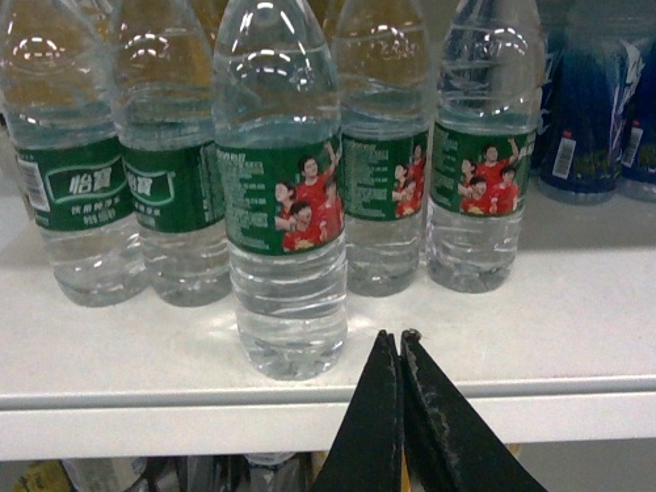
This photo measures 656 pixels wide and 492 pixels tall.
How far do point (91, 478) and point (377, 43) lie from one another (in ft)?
1.351

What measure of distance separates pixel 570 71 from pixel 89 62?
380 mm

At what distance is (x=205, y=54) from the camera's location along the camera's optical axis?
0.295 m

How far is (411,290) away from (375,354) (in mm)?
289

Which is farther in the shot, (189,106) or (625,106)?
(625,106)

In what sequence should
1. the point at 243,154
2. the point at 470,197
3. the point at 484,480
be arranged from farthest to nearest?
the point at 470,197
the point at 243,154
the point at 484,480

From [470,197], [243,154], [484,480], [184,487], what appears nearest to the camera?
[484,480]

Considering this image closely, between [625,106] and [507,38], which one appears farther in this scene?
[625,106]

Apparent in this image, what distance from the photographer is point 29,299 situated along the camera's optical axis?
1.239ft

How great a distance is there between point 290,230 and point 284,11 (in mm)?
97

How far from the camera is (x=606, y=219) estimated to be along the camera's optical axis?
0.458 metres

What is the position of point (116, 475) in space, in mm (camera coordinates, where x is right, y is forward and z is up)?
(-179, 450, -195)

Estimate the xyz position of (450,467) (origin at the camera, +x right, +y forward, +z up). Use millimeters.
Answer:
(16, 66, -28)

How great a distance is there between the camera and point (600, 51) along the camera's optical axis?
41.7cm

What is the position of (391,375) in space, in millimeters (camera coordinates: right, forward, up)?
(10, 85, -21)

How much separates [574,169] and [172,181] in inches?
14.02

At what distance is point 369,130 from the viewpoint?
30.5 centimetres

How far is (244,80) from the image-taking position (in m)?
0.221

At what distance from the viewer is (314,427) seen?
296 millimetres

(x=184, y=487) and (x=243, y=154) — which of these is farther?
(x=184, y=487)

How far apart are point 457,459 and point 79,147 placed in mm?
303

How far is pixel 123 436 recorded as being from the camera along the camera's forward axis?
0.299 m

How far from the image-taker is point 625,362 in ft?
1.016
